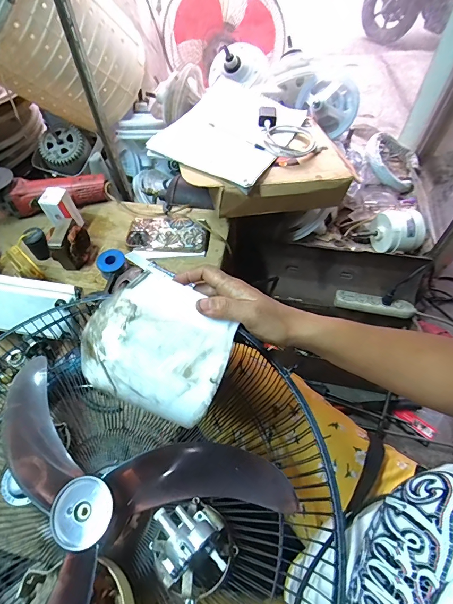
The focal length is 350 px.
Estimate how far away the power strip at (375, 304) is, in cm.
83.1
